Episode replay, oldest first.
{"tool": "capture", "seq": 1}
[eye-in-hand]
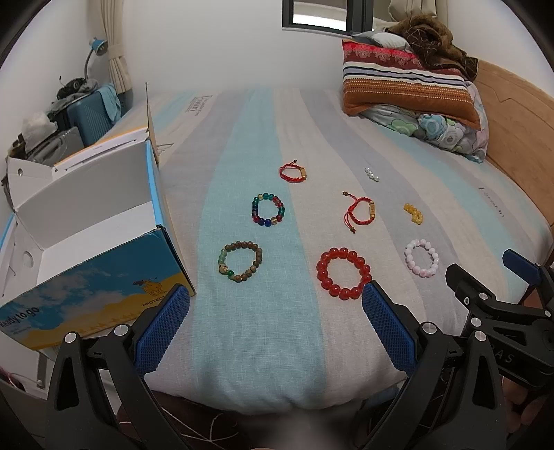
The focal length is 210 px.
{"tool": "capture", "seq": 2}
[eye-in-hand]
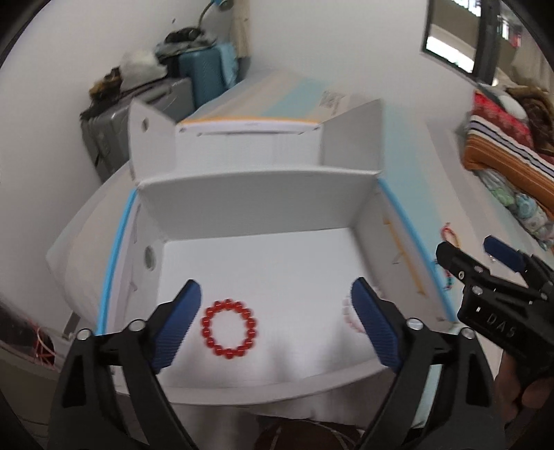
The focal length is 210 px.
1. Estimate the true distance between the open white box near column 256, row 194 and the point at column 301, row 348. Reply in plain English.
Straight-line distance, the open white box near column 256, row 194 to the point at column 301, row 348: 209 millimetres.
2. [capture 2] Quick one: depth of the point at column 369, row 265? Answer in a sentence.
Measured from the camera, the point at column 369, row 265 is 320 millimetres away.
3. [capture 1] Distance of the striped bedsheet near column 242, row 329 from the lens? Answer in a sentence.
The distance between the lens and the striped bedsheet near column 242, row 329 is 215 millimetres.
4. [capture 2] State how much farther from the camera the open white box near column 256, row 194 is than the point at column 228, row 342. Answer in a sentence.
Taking the point at column 228, row 342 as the reference, the open white box near column 256, row 194 is farther away by 47 millimetres.
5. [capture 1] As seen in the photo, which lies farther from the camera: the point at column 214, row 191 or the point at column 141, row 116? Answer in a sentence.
Checking the point at column 214, row 191 against the point at column 141, row 116, the farther from the camera turns out to be the point at column 141, row 116.
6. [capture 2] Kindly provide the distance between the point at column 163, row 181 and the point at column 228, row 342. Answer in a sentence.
A straight line from the point at column 163, row 181 to the point at column 228, row 342 would be 214 millimetres long.
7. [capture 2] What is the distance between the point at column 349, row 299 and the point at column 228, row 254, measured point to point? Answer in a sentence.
Measured point to point, the point at column 349, row 299 and the point at column 228, row 254 are 191 millimetres apart.
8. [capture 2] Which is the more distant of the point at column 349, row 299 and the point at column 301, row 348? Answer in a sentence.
Of the point at column 349, row 299 and the point at column 301, row 348, the camera is farther from the point at column 349, row 299.
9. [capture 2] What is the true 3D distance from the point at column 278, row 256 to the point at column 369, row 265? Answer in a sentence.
The direct distance between the point at column 278, row 256 and the point at column 369, row 265 works out to 149 millimetres.
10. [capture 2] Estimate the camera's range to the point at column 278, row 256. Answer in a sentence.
Relative to the camera, the point at column 278, row 256 sits at a depth of 321 millimetres.
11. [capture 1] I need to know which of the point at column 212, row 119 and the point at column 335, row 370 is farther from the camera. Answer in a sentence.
Between the point at column 335, row 370 and the point at column 212, row 119, the one that lies farther from the camera is the point at column 212, row 119.
